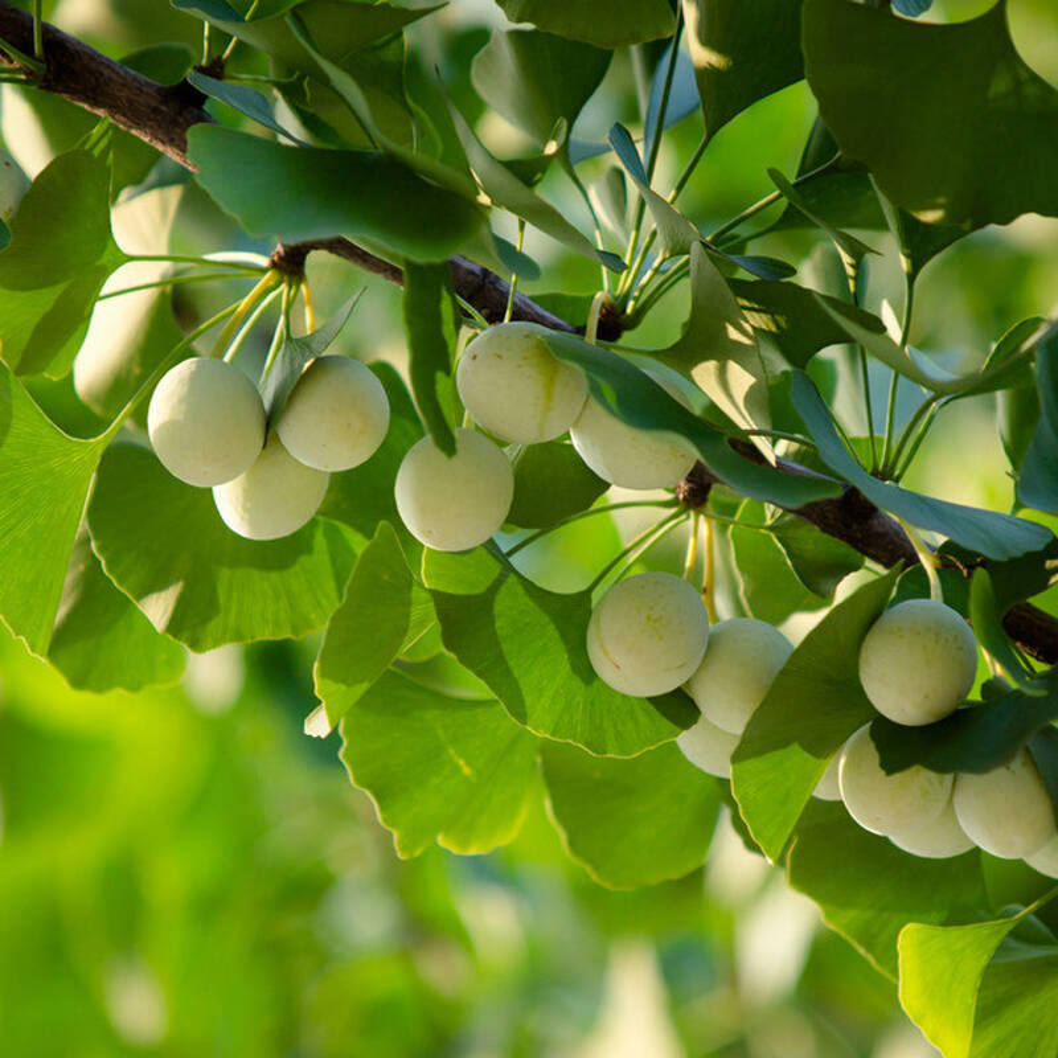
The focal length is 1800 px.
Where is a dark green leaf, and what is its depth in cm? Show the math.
Location: (681, 421)
Edge pixels: (541, 333), (806, 503)
Span in pixels = sqrt((806 - 541)^2 + (503 - 333)^2) = 315 px
Actual span: about 5.4 cm
Distance = focal length * actual span / span in pixels = 1800 * 5.4 / 315 = 30.9 cm
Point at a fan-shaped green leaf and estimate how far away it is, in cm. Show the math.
Location: (210, 558)
Edge pixels: (89, 508), (332, 611)
Span in pixels = sqrt((332 - 89)^2 + (611 - 508)^2) = 264 px
Actual span: about 6.1 cm
Distance = focal length * actual span / span in pixels = 1800 * 6.1 / 264 = 41.6 cm
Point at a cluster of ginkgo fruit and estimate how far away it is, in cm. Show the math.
Location: (258, 451)
Edge pixels: (152, 443), (388, 427)
Span in pixels = sqrt((388 - 152)^2 + (443 - 427)^2) = 237 px
Actual span: about 4.6 cm
Distance = focal length * actual span / span in pixels = 1800 * 4.6 / 237 = 34.9 cm
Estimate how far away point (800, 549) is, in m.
0.40
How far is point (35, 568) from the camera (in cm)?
38.9
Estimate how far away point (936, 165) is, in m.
0.33
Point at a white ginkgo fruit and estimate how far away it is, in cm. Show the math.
Location: (205, 422)
Edge pixels: (197, 357), (214, 484)
Span in pixels = sqrt((214 - 197)^2 + (484 - 357)^2) = 128 px
Actual span: about 2.5 cm
Distance = focal length * actual span / span in pixels = 1800 * 2.5 / 128 = 35.2 cm
